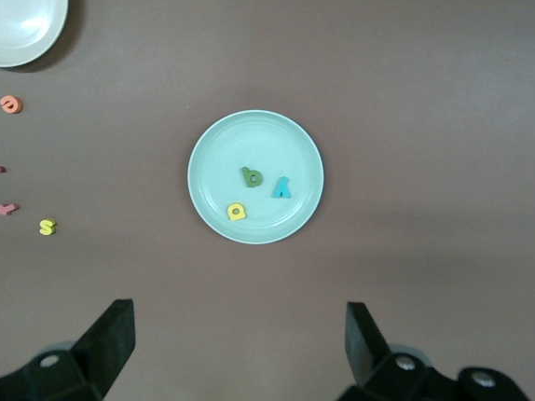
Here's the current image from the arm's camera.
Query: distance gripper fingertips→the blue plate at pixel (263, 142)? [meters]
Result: Roughly 0.392 meters
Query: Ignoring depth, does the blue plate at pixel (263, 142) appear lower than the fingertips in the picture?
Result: No
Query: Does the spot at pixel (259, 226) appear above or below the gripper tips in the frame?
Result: Above
